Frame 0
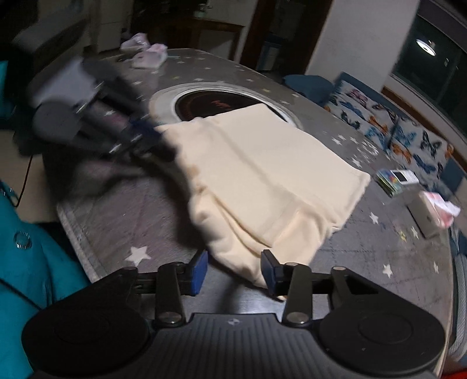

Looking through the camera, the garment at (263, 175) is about 0.292 m away.
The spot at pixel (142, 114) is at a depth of 0.210 m.
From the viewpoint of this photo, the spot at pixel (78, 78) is 0.157 m away.
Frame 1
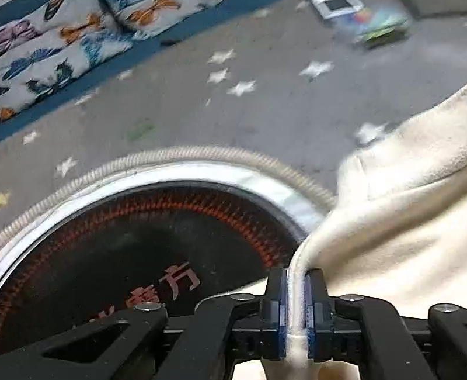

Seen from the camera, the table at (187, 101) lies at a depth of 0.404 m.
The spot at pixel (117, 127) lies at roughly 0.407 m from the camera.
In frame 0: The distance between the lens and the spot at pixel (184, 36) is 1.782 m.
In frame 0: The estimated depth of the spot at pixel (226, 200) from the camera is 0.245 m.
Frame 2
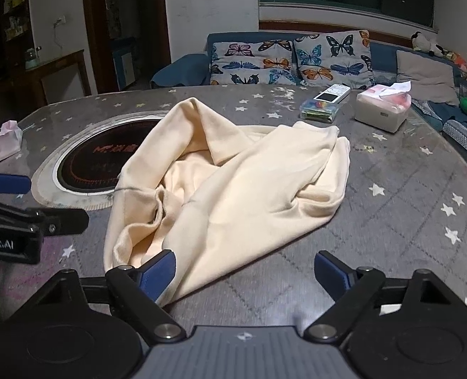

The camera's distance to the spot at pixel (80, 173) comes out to 0.372 m.
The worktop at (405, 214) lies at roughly 0.253 m from the camera.
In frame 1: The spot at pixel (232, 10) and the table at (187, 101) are 1.476 m apart.
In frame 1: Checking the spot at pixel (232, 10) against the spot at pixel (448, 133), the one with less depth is the spot at pixel (448, 133).
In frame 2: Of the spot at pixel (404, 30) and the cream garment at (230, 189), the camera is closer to the cream garment at (230, 189).
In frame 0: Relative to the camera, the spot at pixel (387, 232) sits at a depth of 0.281 m.
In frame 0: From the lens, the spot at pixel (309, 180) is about 0.312 m away.
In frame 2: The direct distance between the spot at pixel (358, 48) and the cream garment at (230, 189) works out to 2.028 m.
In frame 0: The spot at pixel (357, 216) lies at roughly 0.290 m from the camera.
